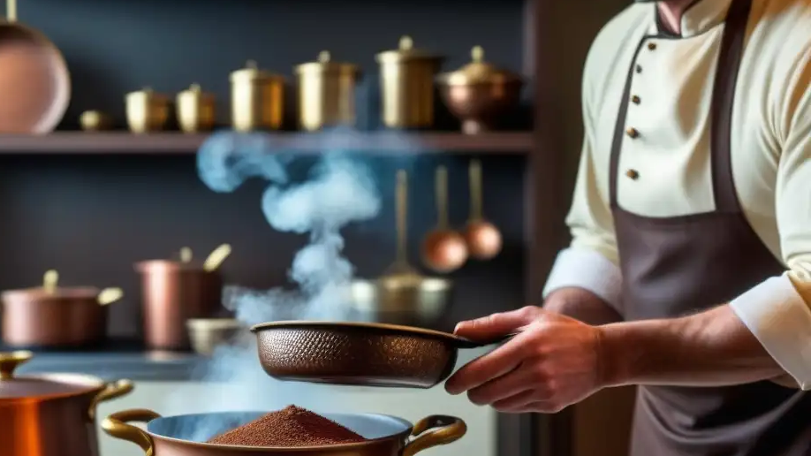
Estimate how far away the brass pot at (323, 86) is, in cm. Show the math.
Endpoints: (326, 50), (326, 127)
Actual span ≈ 21.8 cm
Span in the image = 127 − 50 = 77 px
Focal length ≈ 1110 px
Depth = focal length × actual span ÷ span in the image = 1110 × 21.8 ÷ 77 = 314.3 cm
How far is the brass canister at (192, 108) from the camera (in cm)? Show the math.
Endpoints: (194, 83), (194, 133)
Actual span ≈ 14.4 cm
Span in the image = 133 − 83 = 50 px
Depth = focal length × actual span ÷ span in the image = 1110 × 14.4 ÷ 50 = 319.7 cm
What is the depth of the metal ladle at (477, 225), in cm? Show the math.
Endpoints: (469, 161), (494, 257)
Actual span ≈ 30.6 cm
Span in the image = √((494 − 469)² + (257 − 161)²) = 99 px
Depth = focal length × actual span ÷ span in the image = 1110 × 30.6 ÷ 99 = 343.1 cm
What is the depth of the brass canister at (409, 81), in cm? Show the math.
Endpoints: (408, 35), (408, 129)
Actual span ≈ 26.6 cm
Span in the image = 129 − 35 = 94 px
Depth = focal length × actual span ÷ span in the image = 1110 × 26.6 ÷ 94 = 314.1 cm
